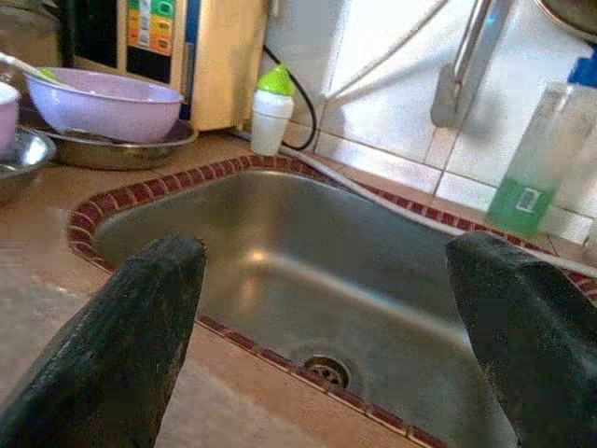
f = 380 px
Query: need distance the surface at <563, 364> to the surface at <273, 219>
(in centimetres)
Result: It's about 45.8 cm.
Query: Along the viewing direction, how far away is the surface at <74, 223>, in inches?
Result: Somewhere near 10.1 in.
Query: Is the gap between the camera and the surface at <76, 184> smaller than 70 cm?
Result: Yep
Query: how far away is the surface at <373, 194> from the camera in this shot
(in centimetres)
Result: It's about 47.0 cm away.
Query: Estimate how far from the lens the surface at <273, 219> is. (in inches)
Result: About 20.2 in.
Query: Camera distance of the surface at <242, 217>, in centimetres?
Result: 49.1 cm.
